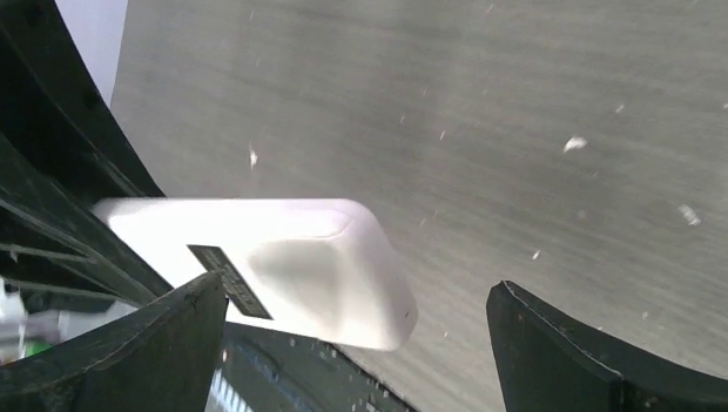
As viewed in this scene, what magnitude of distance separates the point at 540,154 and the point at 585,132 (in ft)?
0.084

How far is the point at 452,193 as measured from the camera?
0.316 m

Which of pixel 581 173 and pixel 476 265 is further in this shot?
pixel 476 265

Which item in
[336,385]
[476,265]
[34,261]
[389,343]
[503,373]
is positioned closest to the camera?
[503,373]

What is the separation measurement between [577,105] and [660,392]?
0.757 feet

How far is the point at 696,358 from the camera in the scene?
8.93 inches

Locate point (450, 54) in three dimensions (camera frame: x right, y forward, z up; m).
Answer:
(0.054, 0.321, 0.094)

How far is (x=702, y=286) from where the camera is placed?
0.227 m

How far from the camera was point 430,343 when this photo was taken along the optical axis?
32.5 cm

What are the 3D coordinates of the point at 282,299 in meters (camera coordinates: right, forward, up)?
(-0.026, 0.159, -0.030)

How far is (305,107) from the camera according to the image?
410mm

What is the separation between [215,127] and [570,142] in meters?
0.344

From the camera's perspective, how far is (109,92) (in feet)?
2.262

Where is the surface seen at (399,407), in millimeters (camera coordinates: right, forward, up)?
(24, 338, -137)

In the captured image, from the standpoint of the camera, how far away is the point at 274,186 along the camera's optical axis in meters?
0.435

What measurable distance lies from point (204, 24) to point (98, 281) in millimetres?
380

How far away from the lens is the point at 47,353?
0.086 meters

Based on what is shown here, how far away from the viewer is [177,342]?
0.360ft

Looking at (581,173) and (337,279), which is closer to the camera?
(337,279)

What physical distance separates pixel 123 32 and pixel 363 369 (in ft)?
1.734

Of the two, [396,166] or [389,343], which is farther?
[396,166]

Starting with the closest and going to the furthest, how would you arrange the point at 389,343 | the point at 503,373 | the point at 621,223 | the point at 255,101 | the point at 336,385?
the point at 503,373 < the point at 389,343 < the point at 621,223 < the point at 336,385 < the point at 255,101

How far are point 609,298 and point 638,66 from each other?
115 mm
